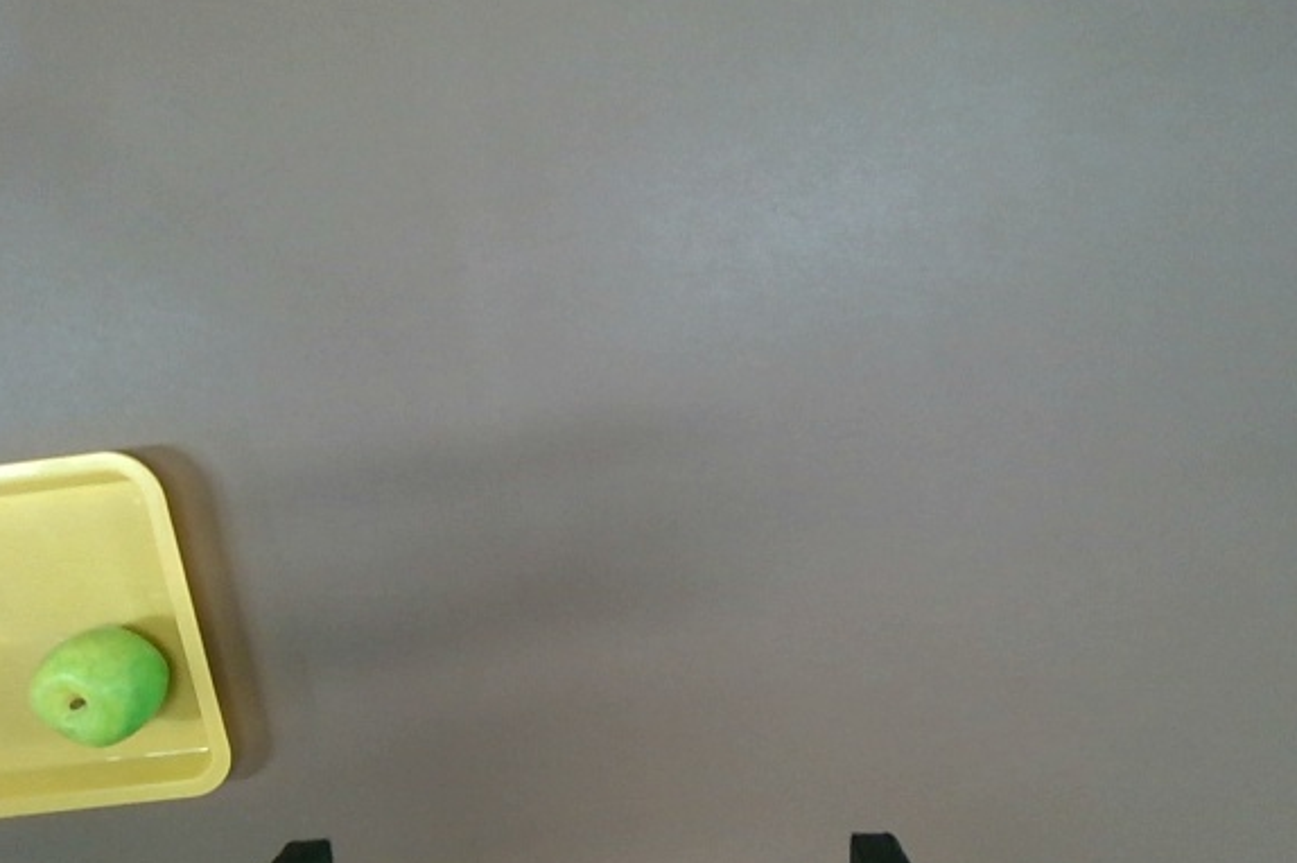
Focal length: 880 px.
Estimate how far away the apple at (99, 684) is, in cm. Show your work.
Physical size: about 7.8 cm
Edges: (59, 644), (141, 726)
Size in pixels = sqrt((141 - 59)^2 + (726 - 644)^2) = 116 px
Distance = focal length * physical size / size in pixels = 880 * 7.8 / 116 = 59.2 cm
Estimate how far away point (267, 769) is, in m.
0.681
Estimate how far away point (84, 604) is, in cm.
64.6
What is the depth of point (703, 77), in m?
0.552
